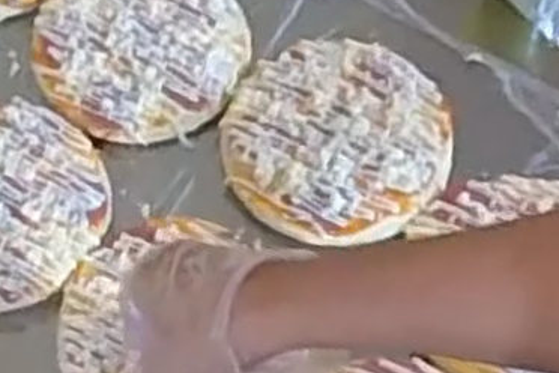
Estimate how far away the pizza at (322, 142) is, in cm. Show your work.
Edges: (219, 142), (454, 142)
Real size ≈ 15.7 cm
Size in the image = 454 − 219 = 235 px
Focal length ≈ 1060 px
Depth = focal length × real size ÷ size in the image = 1060 × 15.7 ÷ 235 = 70.8 cm
